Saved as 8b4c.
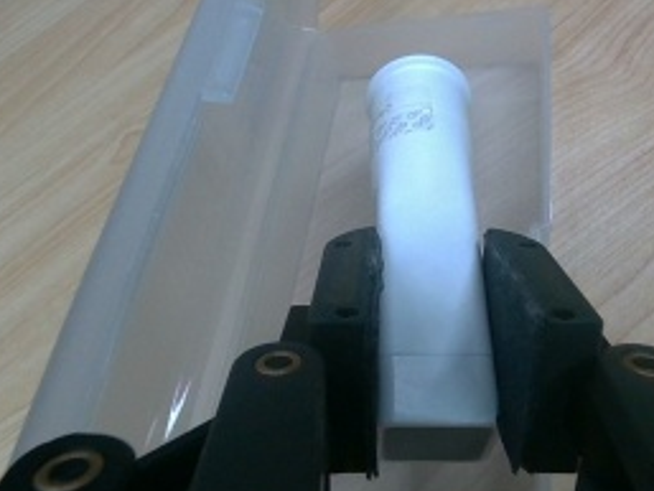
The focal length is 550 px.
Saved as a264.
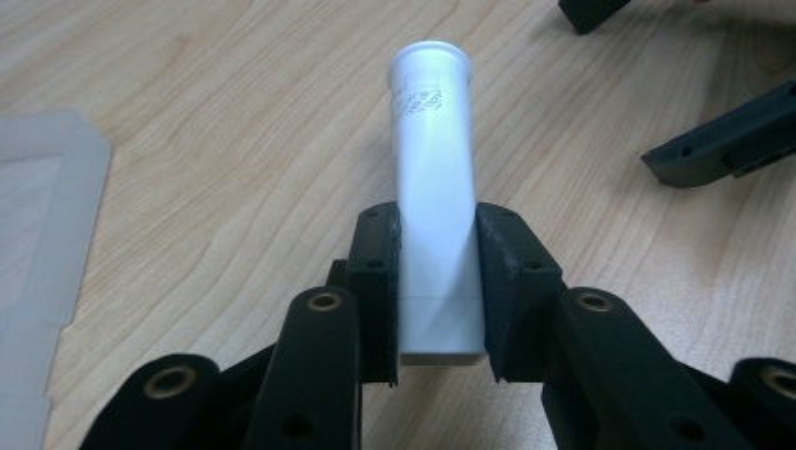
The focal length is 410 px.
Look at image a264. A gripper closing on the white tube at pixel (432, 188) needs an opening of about 1.8 centimeters.
